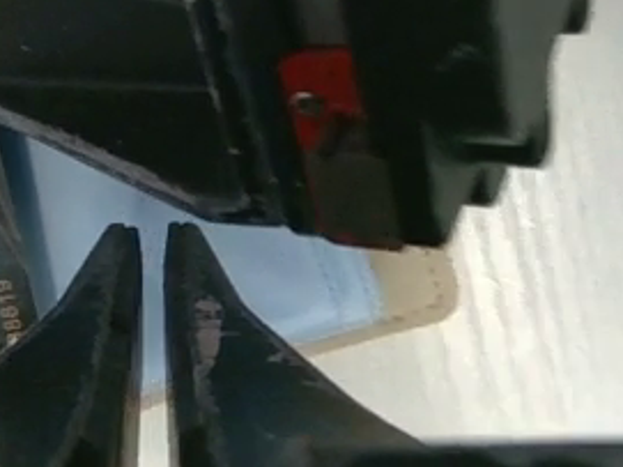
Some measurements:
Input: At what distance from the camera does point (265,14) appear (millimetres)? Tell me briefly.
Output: Seen from the camera, point (265,14) lies at a depth of 74 millimetres.
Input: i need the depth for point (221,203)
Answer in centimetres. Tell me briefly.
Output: The camera is separated from point (221,203) by 9.1 centimetres.
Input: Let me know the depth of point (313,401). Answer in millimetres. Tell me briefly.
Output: Point (313,401) lies at roughly 85 millimetres from the camera.
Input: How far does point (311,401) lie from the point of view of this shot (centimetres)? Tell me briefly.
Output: The range from the camera to point (311,401) is 8.5 centimetres.
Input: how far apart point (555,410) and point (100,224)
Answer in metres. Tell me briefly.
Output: From point (555,410) to point (100,224) it is 0.087 metres.
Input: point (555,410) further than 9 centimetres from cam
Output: yes
